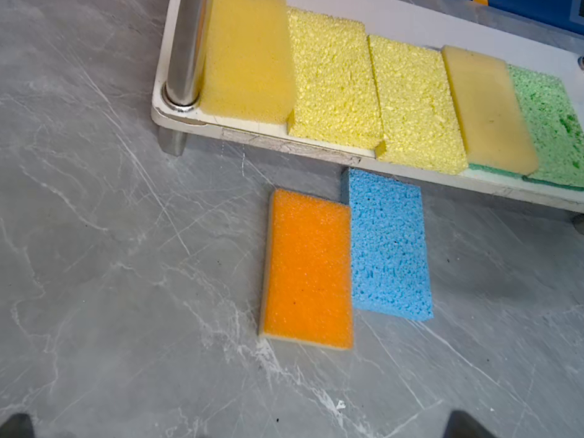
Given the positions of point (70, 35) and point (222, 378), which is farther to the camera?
point (70, 35)

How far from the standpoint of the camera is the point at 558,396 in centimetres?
40.5

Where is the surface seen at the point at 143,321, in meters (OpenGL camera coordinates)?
(-0.110, -0.069, -0.294)

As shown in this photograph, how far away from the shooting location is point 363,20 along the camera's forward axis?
0.41 m

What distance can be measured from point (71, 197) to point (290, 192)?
178 mm

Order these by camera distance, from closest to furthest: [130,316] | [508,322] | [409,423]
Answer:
[130,316] < [409,423] < [508,322]

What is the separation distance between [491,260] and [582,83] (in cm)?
23.0

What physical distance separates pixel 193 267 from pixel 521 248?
34.2 centimetres

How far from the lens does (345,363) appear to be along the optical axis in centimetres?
34.2

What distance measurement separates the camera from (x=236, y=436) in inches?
11.44

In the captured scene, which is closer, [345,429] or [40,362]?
[40,362]

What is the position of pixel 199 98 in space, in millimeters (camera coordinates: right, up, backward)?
(-71, 85, -300)

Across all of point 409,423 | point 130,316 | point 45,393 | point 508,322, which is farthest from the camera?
point 508,322

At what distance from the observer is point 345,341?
0.33m

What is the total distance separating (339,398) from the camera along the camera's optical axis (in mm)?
329

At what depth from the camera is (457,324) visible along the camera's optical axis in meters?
0.40

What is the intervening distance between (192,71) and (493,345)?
1.114 feet

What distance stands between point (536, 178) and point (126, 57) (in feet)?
1.29

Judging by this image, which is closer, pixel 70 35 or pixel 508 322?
pixel 70 35

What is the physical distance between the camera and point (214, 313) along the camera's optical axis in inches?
12.46

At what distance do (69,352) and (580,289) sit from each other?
48.5cm

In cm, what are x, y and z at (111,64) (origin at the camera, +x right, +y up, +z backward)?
(-17.2, 13.6, -36.6)

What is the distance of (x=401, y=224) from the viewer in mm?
396
